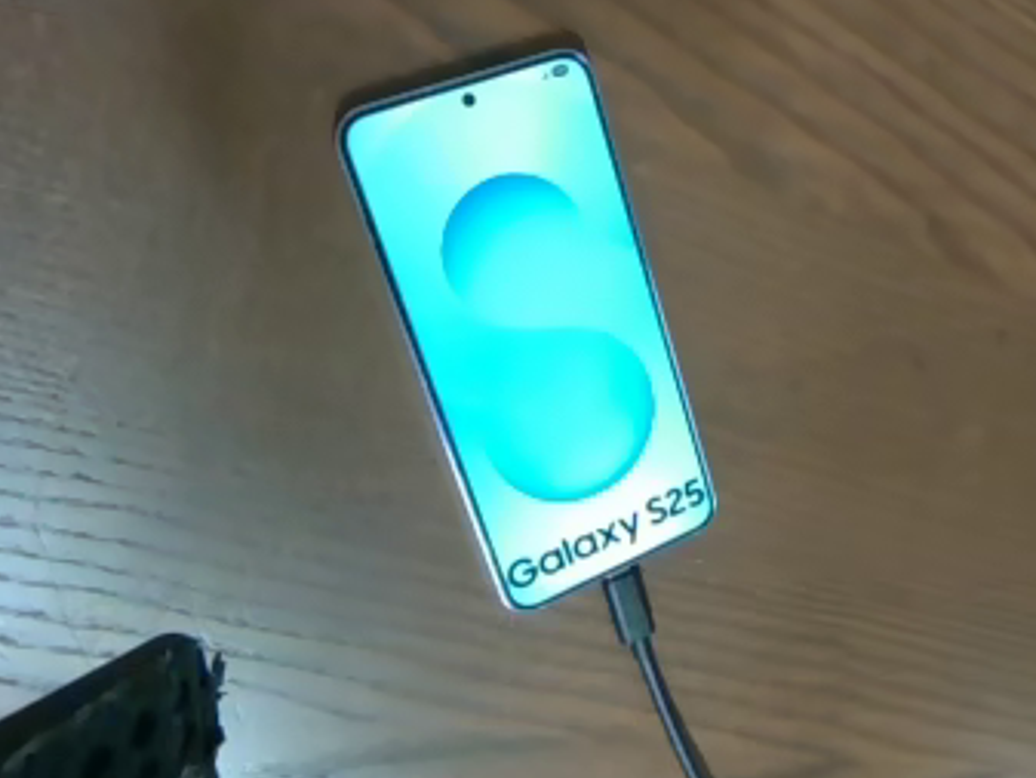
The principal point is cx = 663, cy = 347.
Relative to the camera, what is the 3D location of the phone? Give three values in inches along the axes x forward, y right, z down.
10.2, -1.9, -2.0
